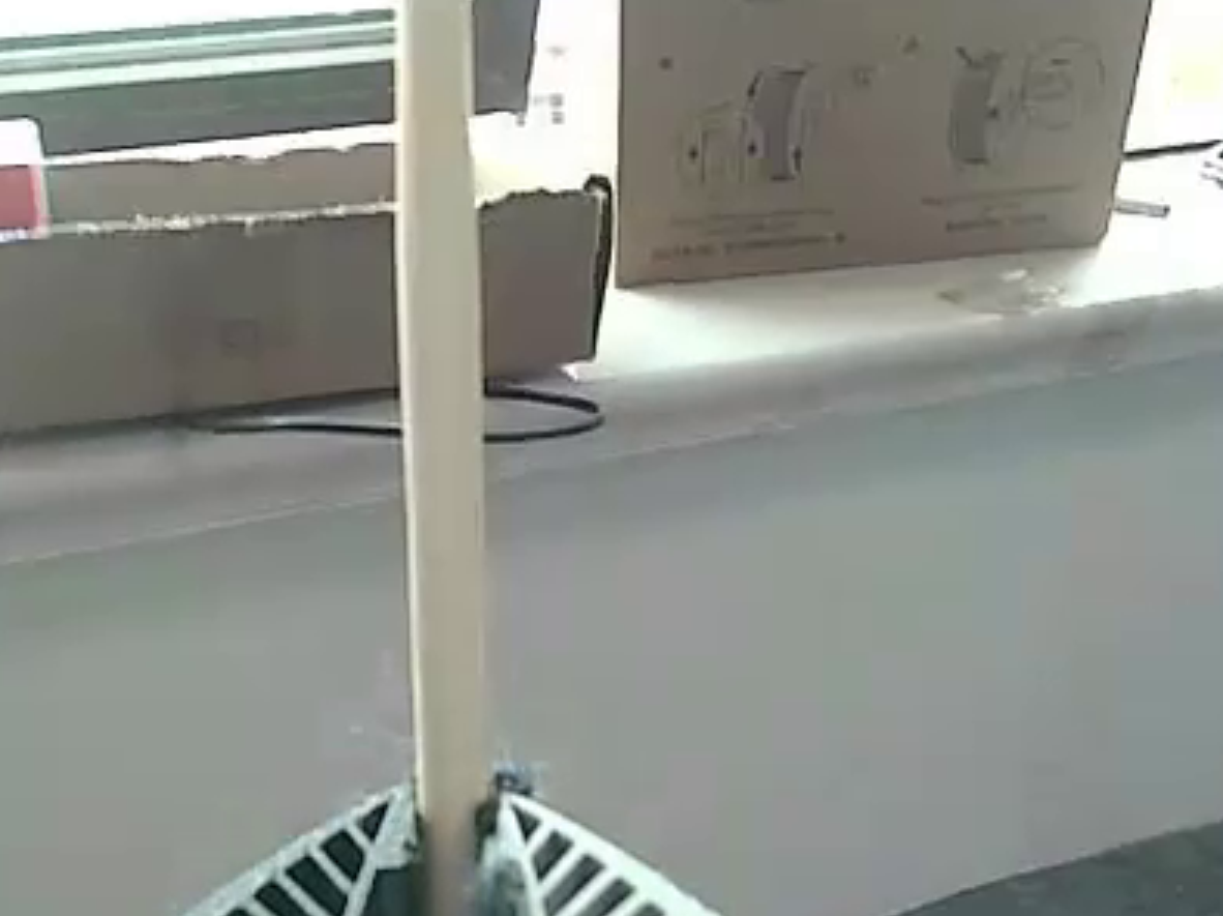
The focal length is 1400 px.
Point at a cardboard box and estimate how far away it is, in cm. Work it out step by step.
Position in the image: (870, 60)
Edge pixels: (600, 74), (1134, 74)
Size in the image = 1134 - 600 = 534 px
Actual size: about 17.8 cm
Depth = focal length * actual size / size in the image = 1400 * 17.8 / 534 = 46.7 cm
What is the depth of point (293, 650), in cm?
43.3
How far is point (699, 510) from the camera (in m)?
0.460
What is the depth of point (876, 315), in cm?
42.8
